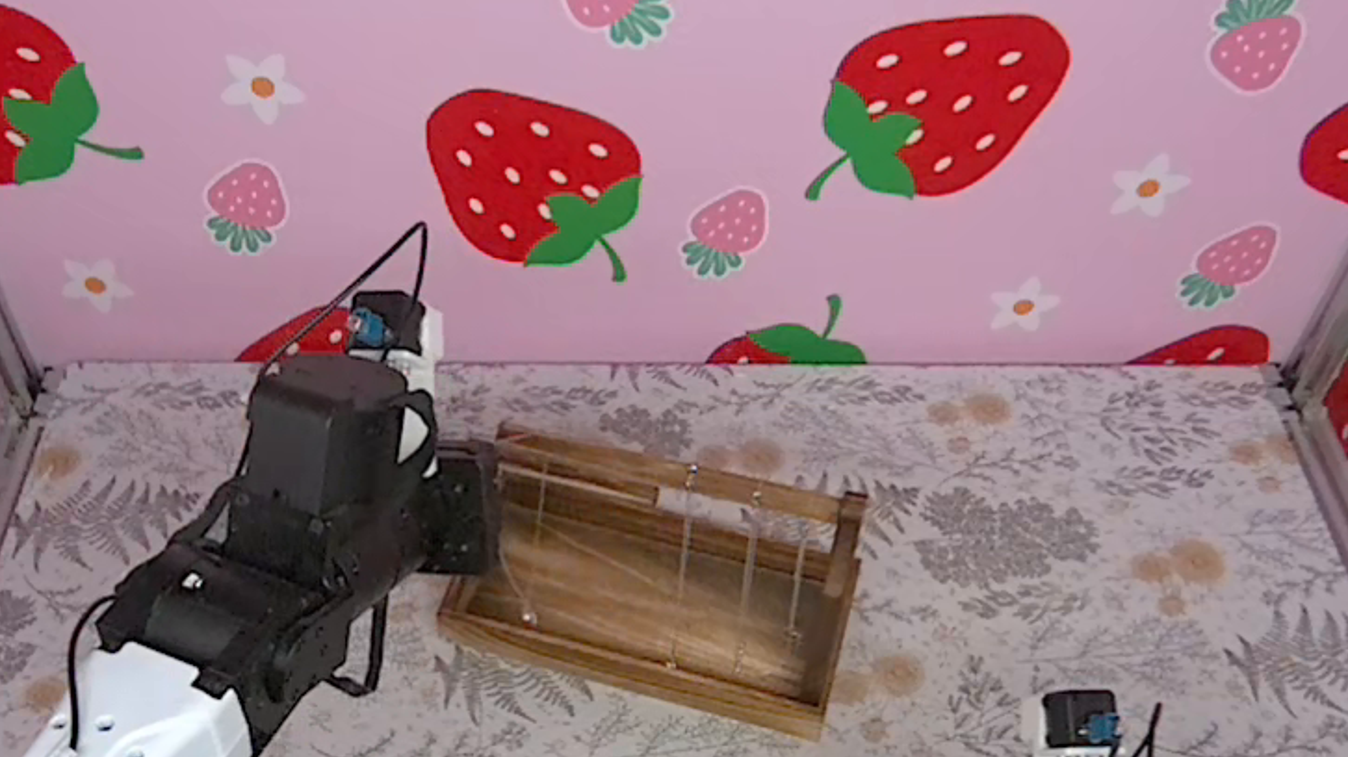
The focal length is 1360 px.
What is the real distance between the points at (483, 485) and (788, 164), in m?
0.548
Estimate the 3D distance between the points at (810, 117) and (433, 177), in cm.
31.0
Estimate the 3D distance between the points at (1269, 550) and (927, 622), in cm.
30.3
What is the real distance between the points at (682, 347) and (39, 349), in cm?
59.4
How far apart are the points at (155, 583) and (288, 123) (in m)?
0.630
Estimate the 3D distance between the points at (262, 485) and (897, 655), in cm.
61.5
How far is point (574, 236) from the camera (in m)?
1.168
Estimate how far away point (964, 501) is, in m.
1.155
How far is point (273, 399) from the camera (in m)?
0.565
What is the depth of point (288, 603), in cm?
55.1
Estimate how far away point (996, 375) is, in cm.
124.1
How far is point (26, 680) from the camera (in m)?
1.042
